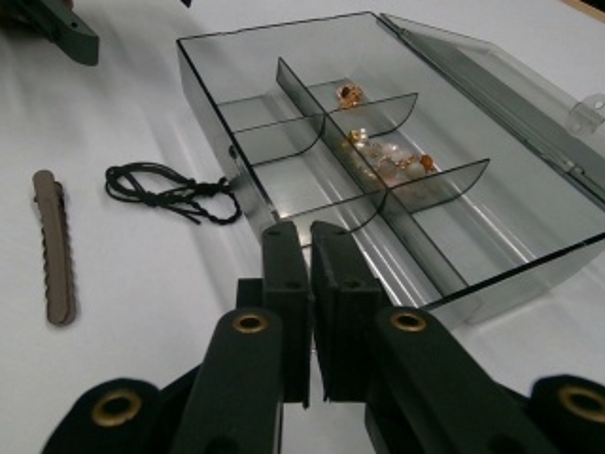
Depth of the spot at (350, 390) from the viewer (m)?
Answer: 0.078
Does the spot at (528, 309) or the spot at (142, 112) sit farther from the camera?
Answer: spot at (142, 112)
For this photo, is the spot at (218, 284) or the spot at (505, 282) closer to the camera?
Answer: spot at (505, 282)
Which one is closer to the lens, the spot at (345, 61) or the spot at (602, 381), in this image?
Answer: spot at (602, 381)
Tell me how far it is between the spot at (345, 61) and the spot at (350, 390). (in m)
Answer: 0.239
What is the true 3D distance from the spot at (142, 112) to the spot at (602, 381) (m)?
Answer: 0.259
